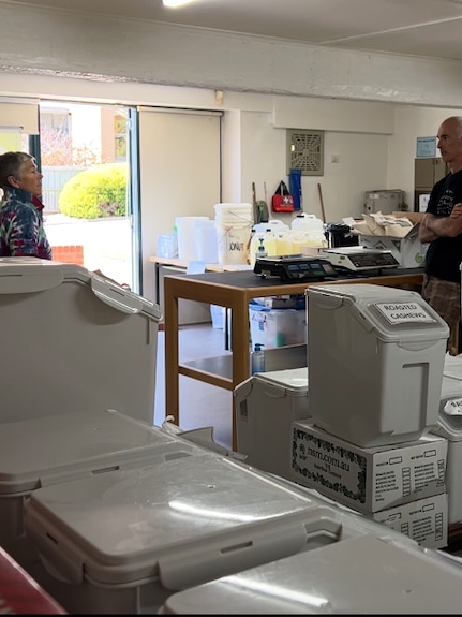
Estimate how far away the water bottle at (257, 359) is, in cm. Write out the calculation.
Edge pixels: (257, 343), (257, 373)
True size ≈ 17.0 cm
Size in the image = 373 - 343 = 30 px
Focal length ≈ 820 px
Depth = focal length · true size / size in the image = 820 · 17.0 / 30 = 464.7 cm
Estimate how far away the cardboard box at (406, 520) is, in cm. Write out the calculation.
Edge pixels: (372, 518), (448, 518)
True size ≈ 23.3 cm
Size in the image = 448 - 372 = 76 px
Depth = focal length · true size / size in the image = 820 · 23.3 / 76 = 251.4 cm
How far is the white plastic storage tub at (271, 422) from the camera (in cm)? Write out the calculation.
Edge pixels: (280, 370), (279, 476)
True size ≈ 37.3 cm
Size in the image = √((280 - 279)² + (476 - 370)²) = 106 px
Depth = focal length · true size / size in the image = 820 · 37.3 / 106 = 288.5 cm
